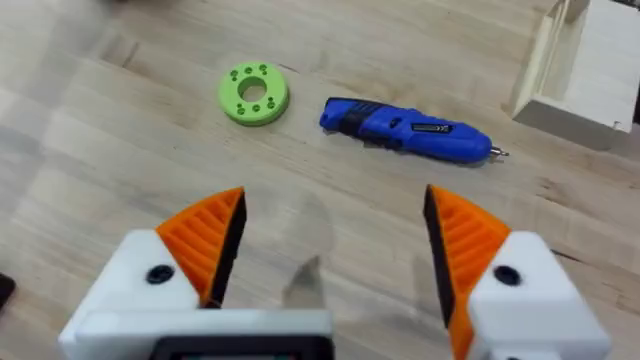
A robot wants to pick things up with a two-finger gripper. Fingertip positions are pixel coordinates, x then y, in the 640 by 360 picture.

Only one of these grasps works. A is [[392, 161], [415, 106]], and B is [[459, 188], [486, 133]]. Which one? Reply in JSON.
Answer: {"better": "A", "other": "off_balance"}

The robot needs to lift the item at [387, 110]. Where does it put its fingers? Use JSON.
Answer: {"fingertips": [[396, 102], [410, 167]]}

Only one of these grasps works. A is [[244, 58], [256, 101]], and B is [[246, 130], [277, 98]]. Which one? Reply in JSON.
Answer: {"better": "A", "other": "finger_hits_object"}

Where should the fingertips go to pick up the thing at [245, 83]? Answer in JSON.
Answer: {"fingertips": [[255, 96], [293, 84]]}

